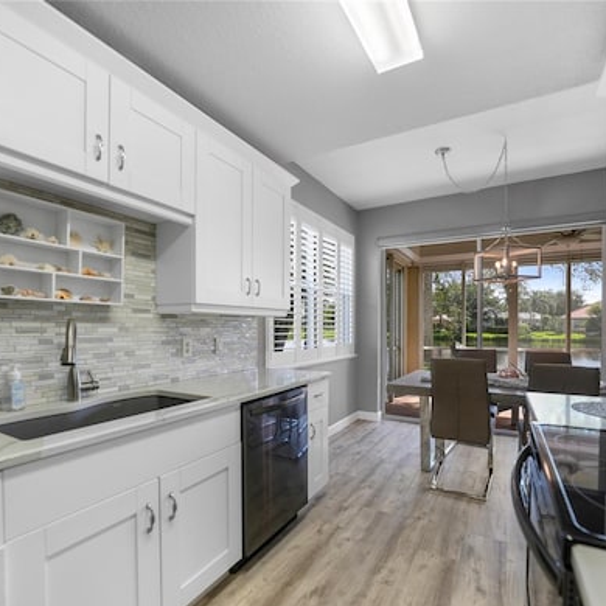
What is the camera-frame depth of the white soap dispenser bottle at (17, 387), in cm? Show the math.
Edges: (15, 364), (18, 410)
True size across the view ≈ 18.1 cm
Apparent size = sqrt((18 - 15)^2 + (410 - 364)^2) = 46 px
Focal length ≈ 390 px
Depth = focal length * true size / apparent size = 390 * 18.1 / 46 = 153.5 cm
